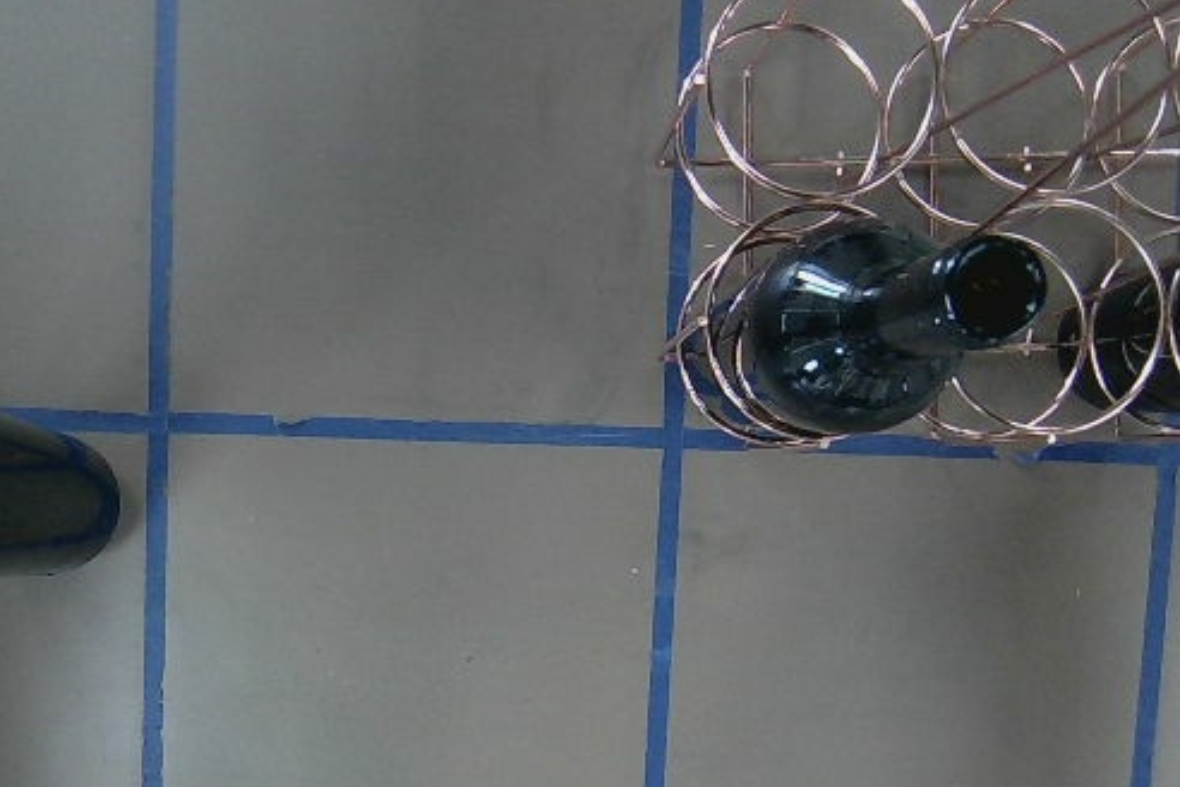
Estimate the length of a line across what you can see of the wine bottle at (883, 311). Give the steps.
Real span ≈ 6.5 cm
Edges: (822, 229), (941, 389)
Span in the image = sqrt((941 - 822)^2 + (389 - 229)^2) = 199 px
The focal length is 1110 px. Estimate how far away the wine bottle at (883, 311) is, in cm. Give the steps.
Distance from the camera = focal length * real span / span in the image = 1110 * 6.5 / 199 = 36.3 cm
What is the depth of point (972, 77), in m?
0.516
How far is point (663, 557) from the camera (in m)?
0.532
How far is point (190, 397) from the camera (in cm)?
52.5
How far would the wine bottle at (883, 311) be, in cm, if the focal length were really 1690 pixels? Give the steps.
Distance from the camera = focal length * real span / span in the image = 1690 * 6.5 / 199 = 55.2 cm
